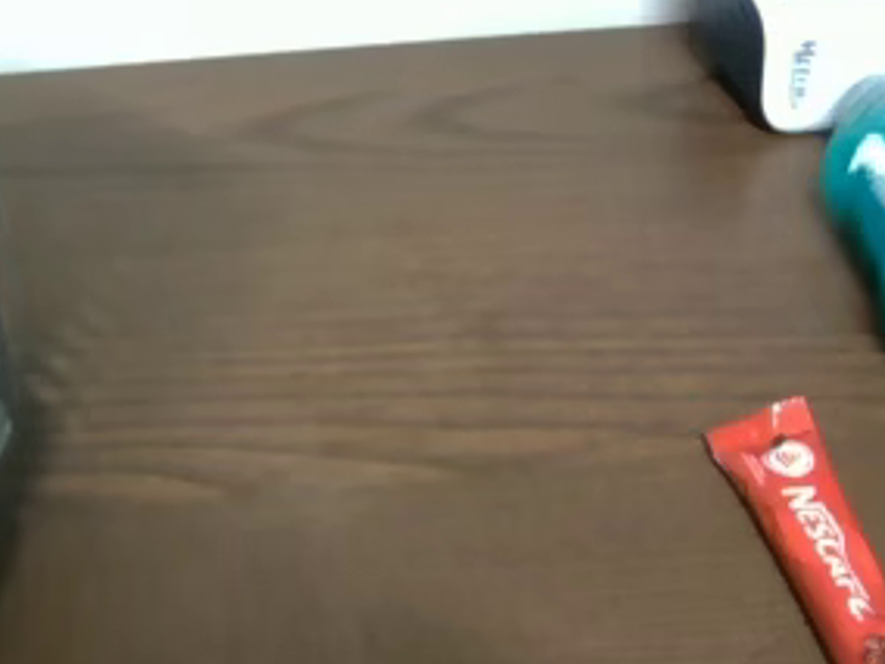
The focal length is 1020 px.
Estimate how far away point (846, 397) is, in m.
0.350
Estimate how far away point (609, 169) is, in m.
0.476
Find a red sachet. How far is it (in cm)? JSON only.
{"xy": [768, 450], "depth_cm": 31.3}
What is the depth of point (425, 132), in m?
0.510
